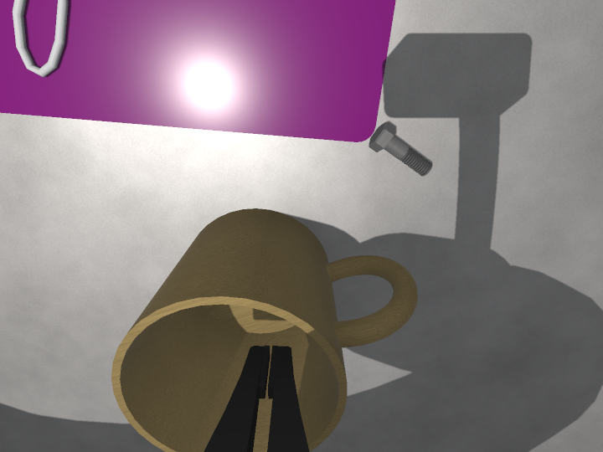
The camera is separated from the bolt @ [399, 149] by 15.9 cm.
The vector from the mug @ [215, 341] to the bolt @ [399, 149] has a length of 14.4 cm.
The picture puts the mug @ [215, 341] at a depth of 19.1 cm.
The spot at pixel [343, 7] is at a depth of 14.6 cm.
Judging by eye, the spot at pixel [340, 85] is 15.8 cm from the camera.
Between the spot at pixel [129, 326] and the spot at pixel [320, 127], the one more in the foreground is the spot at pixel [320, 127].
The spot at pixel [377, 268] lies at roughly 15.8 cm from the camera.
